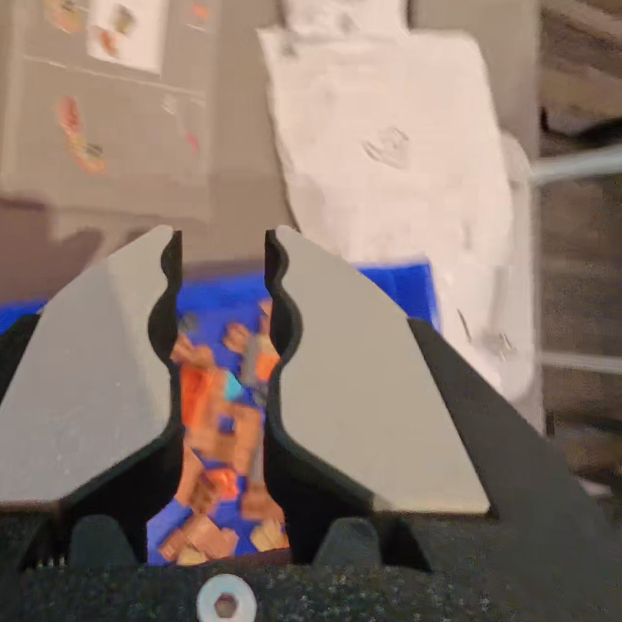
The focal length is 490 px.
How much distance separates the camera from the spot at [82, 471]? approximately 0.064 m
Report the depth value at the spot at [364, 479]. approximately 0.071 m
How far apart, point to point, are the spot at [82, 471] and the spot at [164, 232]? approximately 0.066 m
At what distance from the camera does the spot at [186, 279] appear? approximately 0.301 m
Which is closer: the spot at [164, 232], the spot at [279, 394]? the spot at [279, 394]
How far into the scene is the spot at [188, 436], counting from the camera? approximately 0.288 m
